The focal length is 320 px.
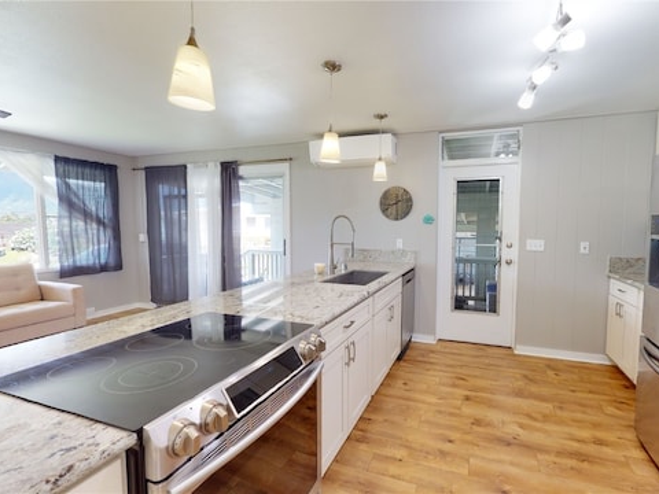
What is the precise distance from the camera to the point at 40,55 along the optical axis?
2337mm

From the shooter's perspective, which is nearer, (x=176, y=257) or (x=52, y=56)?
(x=52, y=56)

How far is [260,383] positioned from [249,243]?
3.92 metres

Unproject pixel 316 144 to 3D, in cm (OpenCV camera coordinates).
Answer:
(-11, -118, 374)

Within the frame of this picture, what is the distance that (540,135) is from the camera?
2995 millimetres

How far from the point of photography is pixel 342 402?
5.99 ft

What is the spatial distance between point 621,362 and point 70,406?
3607 millimetres

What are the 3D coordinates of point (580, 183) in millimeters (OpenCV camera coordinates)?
(2484, -631, 2862)

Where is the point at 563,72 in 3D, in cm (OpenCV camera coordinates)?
(164, -122, 204)

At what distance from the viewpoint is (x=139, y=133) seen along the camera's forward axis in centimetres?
415

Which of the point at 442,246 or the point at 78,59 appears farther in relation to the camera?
the point at 442,246

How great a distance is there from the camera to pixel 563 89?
230 centimetres

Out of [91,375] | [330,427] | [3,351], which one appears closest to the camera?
[91,375]

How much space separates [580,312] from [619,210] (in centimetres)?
105

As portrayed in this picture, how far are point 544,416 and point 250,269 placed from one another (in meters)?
4.03

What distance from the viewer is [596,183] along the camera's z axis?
9.19ft

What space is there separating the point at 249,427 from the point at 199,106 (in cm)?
118

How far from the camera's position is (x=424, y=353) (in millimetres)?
3292

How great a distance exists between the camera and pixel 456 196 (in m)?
3.48

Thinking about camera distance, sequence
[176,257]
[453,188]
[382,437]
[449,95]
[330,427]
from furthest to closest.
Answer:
[176,257] → [453,188] → [449,95] → [382,437] → [330,427]

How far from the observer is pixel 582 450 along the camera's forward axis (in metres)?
1.76

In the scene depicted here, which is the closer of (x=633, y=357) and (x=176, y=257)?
(x=633, y=357)

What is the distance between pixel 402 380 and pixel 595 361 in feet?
6.53
